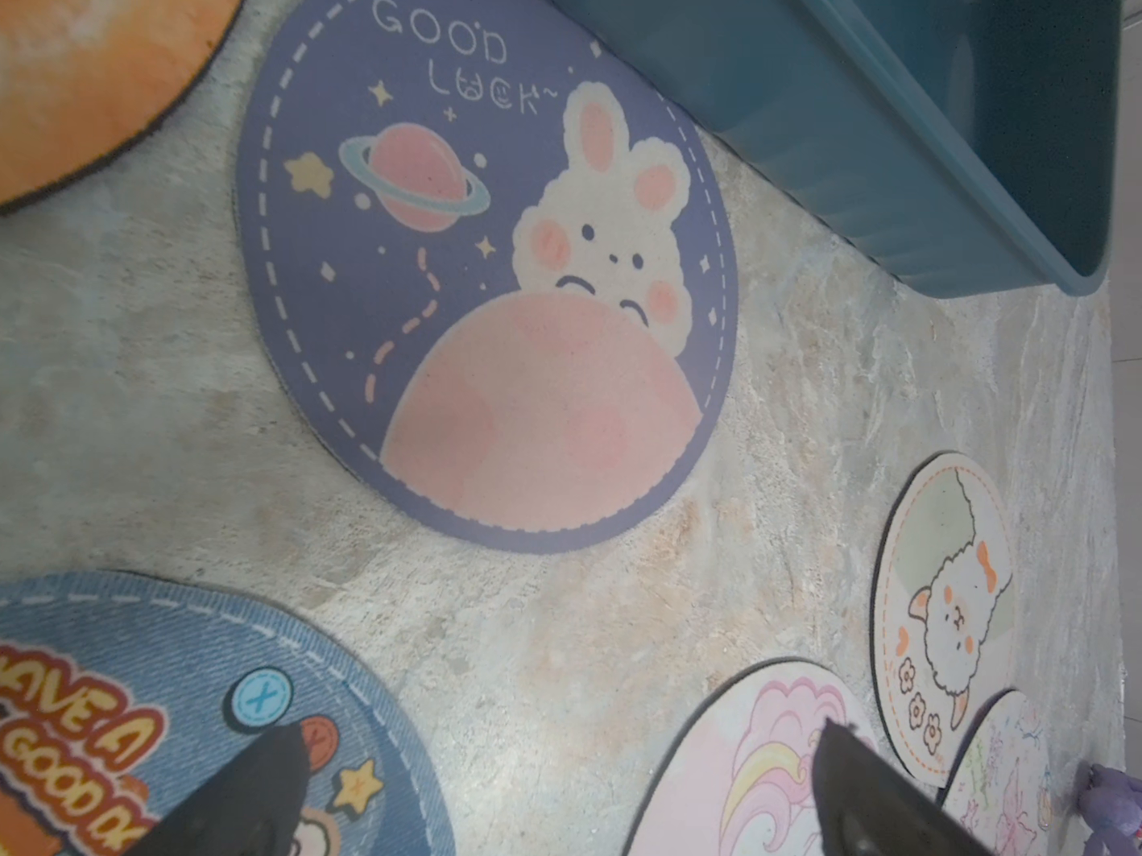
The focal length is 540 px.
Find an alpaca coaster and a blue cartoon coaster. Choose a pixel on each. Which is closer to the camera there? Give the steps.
Alpaca coaster: at (945, 590), depth ≈ 30.9 cm
Blue cartoon coaster: at (488, 238), depth ≈ 16.2 cm
Comparison: 16.2 < 30.9
Answer: blue cartoon coaster
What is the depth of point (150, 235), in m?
0.120
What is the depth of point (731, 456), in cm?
21.8
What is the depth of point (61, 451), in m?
0.111
